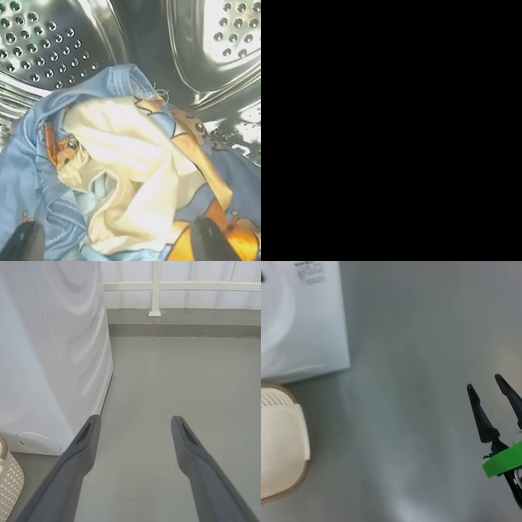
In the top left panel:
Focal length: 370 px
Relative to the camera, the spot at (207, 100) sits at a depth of 16 inches.
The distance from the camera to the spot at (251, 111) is 16 inches.
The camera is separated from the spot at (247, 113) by 16 inches.
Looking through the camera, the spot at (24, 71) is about 15 inches away.
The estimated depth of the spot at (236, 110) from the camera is 16 inches.
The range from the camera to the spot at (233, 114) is 16 inches.
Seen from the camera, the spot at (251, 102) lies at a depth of 16 inches.
